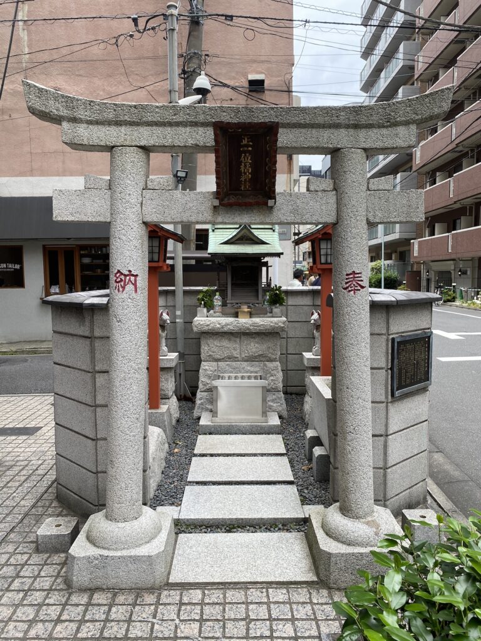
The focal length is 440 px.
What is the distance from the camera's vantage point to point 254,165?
4.04 m

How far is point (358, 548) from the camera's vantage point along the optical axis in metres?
4.01

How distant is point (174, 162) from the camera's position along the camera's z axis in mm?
11008

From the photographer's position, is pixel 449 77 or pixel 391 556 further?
pixel 449 77

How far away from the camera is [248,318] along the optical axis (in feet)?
29.6

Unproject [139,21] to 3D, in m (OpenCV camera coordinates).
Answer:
(-4.32, -12.78, 18.69)

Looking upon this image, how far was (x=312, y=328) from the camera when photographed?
33.5ft

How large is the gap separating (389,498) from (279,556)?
1445mm

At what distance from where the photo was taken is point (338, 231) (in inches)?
167

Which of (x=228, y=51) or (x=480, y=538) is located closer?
(x=480, y=538)

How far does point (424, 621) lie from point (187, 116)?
4.14 metres

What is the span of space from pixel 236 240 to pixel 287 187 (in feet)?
36.6

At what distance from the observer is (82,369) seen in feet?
16.2

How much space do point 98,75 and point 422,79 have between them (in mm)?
28014

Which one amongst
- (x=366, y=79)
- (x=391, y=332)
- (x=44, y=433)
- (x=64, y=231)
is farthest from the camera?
(x=366, y=79)

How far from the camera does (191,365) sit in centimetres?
1036

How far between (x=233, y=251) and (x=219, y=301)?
1.22m

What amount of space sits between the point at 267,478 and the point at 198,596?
2.32 m

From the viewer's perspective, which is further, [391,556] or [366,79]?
[366,79]

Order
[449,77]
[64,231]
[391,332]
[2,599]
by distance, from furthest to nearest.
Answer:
[449,77], [64,231], [391,332], [2,599]

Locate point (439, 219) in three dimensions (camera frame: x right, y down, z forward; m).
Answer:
(16.39, -8.33, 36.03)

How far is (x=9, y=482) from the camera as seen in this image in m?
6.16

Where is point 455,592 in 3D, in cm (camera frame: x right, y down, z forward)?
(103, 131, 210)
